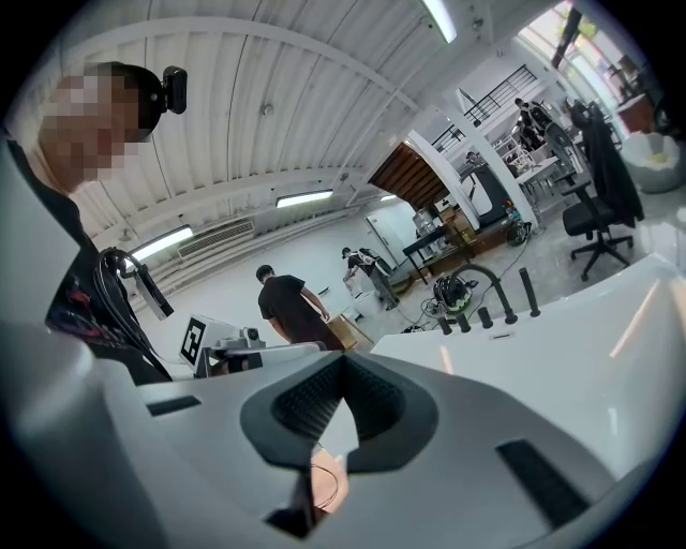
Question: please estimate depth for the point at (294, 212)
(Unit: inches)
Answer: 130

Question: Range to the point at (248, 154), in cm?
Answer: 145

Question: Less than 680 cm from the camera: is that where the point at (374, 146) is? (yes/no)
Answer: yes

